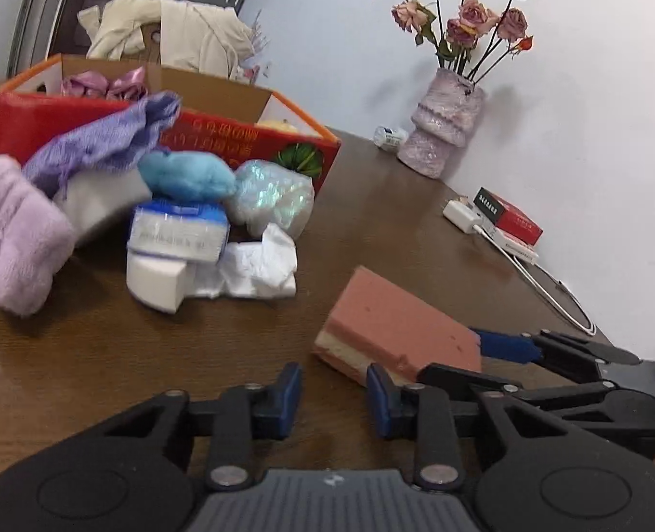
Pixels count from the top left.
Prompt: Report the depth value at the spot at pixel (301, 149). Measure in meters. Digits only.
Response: 0.320

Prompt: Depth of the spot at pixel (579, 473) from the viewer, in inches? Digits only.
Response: 1.8

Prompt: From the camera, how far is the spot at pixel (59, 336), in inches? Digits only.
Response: 5.4

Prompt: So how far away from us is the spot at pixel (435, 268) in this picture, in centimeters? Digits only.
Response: 37.0

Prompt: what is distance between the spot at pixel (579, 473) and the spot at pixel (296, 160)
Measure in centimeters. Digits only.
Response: 32.1

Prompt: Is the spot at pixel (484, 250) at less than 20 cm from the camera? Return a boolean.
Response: False

